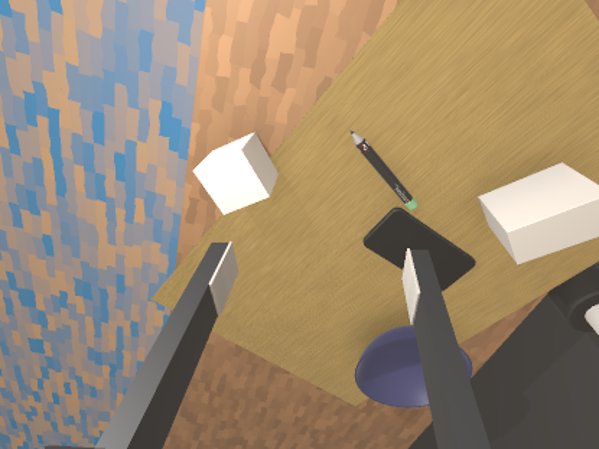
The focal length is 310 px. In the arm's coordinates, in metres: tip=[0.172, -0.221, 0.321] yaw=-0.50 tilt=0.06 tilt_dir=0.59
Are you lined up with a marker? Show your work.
Marker: at (384, 171)
Going straight down, the gripper lands at: (330, 116)
Error right in the picture ~ 0.063 m
Error up in the picture ~ -0.060 m
Picture right, in the arm's axes = (cos(yaw), sin(yaw)) = (cos(-0.50), sin(-0.50)) = (0.878, -0.479)
Picture up, in the arm's axes = (-sin(yaw), cos(yaw)) = (0.479, 0.878)
Move = error right * picture right + error up * picture up = 0.063 * (0.878, -0.479) + (-0.060) * (0.479, 0.878) = (0.027, -0.083) m
Goal = tip + move = (0.172, -0.221) + (0.027, -0.083) = (0.199, -0.304) m
Length of the move = sqrt(0.027**2 + (-0.083)**2) = 0.087 m
Lined up (within 0.02 m)? 0.087 >= 0.02, so no
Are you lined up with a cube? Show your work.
Cube: at (237, 173)
Going straight down, the gripper lands at: (330, 116)
Error right in the picture ~ -0.095 m
Error up in the picture ~ -0.045 m
Picture right, in the arm's axes = (cos(yaw), sin(yaw)) = (cos(-0.50), sin(-0.50)) = (0.878, -0.479)
Picture up, in the arm's axes = (-sin(yaw), cos(yaw)) = (0.479, 0.878)
Move = error right * picture right + error up * picture up = -0.095 * (0.878, -0.479) + (-0.045) * (0.479, 0.878) = (-0.105, 0.006) m
Goal = tip + move = (0.172, -0.221) + (-0.105, 0.006) = (0.067, -0.215) m
Length of the move = sqrt((-0.105)**2 + 0.006**2) = 0.105 m
Lined up (within 0.02 m)? 0.105 >= 0.02, so no
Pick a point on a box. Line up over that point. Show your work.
Box: at (547, 212)
Going straight down, the gripper lands at: (330, 116)
Error right in the picture ~ 0.225 m
Error up in the picture ~ -0.078 m
Picture right, in the arm's axes = (cos(yaw), sin(yaw)) = (cos(-0.50), sin(-0.50)) = (0.878, -0.479)
Picture up, in the arm's axes = (-sin(yaw), cos(yaw)) = (0.479, 0.878)
Move = error right * picture right + error up * picture up = 0.225 * (0.878, -0.479) + (-0.078) * (0.479, 0.878) = (0.160, -0.176) m
Goal = tip + move = (0.172, -0.221) + (0.160, -0.176) = (0.332, -0.397) m
Length of the move = sqrt(0.160**2 + (-0.176)**2) = 0.238 m
Lined up already (within 0.02 m)? 0.238 >= 0.02, so no
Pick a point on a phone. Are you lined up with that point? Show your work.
Phone: at (417, 236)
Going straight down, the gripper lands at: (330, 116)
Error right in the picture ~ 0.117 m
Error up in the picture ~ -0.156 m
Picture right, in the arm's axes = (cos(yaw), sin(yaw)) = (cos(-0.50), sin(-0.50)) = (0.878, -0.479)
Picture up, in the arm's axes = (-sin(yaw), cos(yaw)) = (0.479, 0.878)
Move = error right * picture right + error up * picture up = 0.117 * (0.878, -0.479) + (-0.156) * (0.479, 0.878) = (0.028, -0.193) m
Goal = tip + move = (0.172, -0.221) + (0.028, -0.193) = (0.200, -0.414) m
Length of the move = sqrt(0.028**2 + (-0.193)**2) = 0.195 m
Lined up (within 0.02 m)? 0.195 >= 0.02, so no
